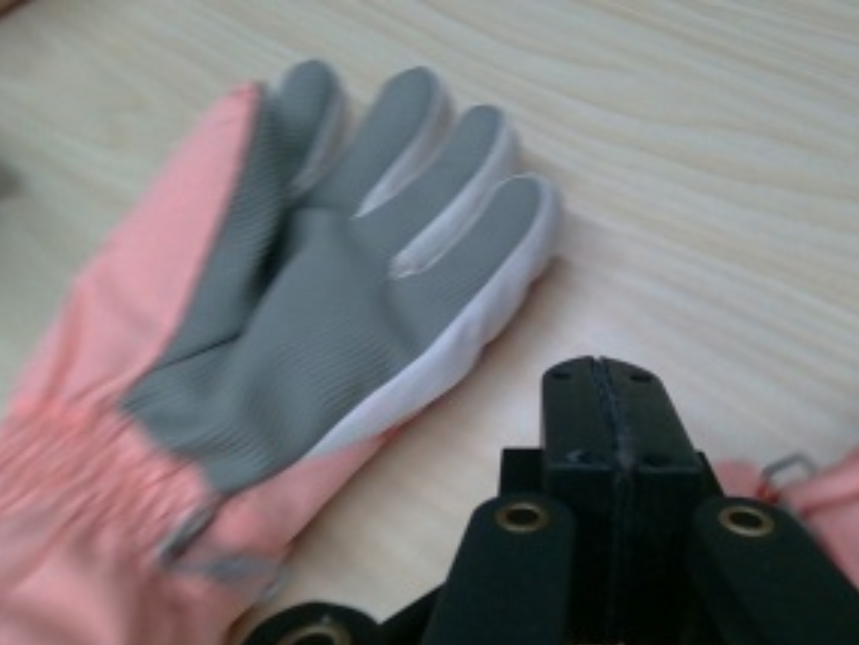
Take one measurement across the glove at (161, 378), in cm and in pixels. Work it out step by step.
Real size ~ 8.5 cm
Edges: (68, 302), (318, 505)
Apparent size = sqrt((318 - 68)**2 + (505 - 302)**2) = 322 px
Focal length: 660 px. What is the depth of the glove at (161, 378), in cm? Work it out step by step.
Depth = focal length * real size / apparent size = 660 * 8.5 / 322 = 17.4 cm
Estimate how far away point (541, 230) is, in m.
0.188
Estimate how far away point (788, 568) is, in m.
0.062
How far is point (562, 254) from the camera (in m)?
0.215
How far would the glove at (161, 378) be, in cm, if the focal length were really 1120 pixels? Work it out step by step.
Depth = focal length * real size / apparent size = 1120 * 8.5 / 322 = 29.6 cm
